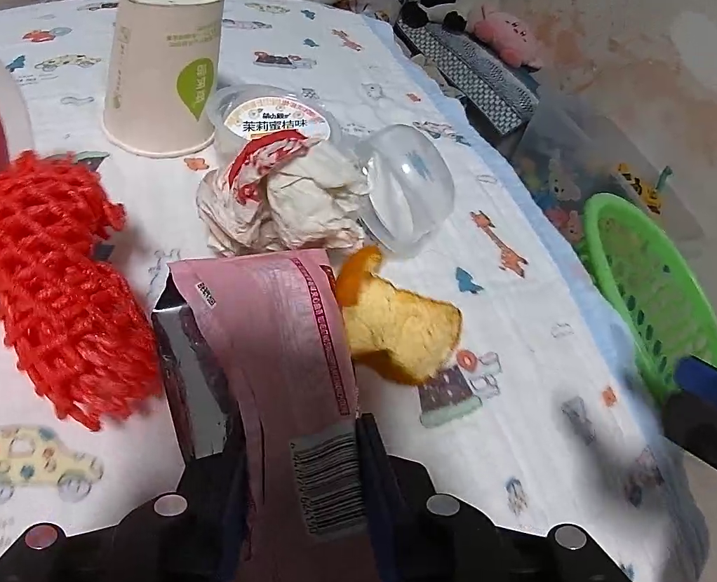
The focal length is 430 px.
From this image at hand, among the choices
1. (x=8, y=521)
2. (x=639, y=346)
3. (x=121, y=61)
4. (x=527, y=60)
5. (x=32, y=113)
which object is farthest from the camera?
(x=527, y=60)

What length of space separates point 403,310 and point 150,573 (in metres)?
0.123

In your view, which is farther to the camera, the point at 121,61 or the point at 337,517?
the point at 121,61

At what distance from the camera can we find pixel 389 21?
1080 millimetres

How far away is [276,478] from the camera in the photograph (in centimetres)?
10.5

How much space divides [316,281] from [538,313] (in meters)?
0.154

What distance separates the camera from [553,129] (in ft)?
2.573

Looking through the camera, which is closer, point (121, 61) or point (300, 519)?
point (300, 519)

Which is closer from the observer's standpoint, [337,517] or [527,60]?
[337,517]

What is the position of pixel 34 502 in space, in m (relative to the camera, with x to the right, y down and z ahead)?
(-0.101, 0.067, 0.096)

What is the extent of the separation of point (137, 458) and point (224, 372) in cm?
4.9

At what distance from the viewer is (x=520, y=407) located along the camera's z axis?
192mm

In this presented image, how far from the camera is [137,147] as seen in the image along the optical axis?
0.197m

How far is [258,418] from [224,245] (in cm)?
8.7

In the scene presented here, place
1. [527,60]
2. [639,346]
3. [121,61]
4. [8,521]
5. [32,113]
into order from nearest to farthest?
[8,521] → [121,61] → [32,113] → [639,346] → [527,60]

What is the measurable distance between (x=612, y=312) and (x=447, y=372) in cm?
15.5

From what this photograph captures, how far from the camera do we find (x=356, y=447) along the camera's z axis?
0.112 meters

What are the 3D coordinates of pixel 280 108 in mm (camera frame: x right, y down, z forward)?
(-40, -100, 219)

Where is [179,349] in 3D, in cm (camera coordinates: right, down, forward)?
(-5.0, 1.6, 11.4)

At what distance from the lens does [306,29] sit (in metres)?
0.387

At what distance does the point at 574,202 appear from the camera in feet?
2.563

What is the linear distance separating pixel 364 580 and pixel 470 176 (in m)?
0.269

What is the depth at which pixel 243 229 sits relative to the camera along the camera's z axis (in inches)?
6.09
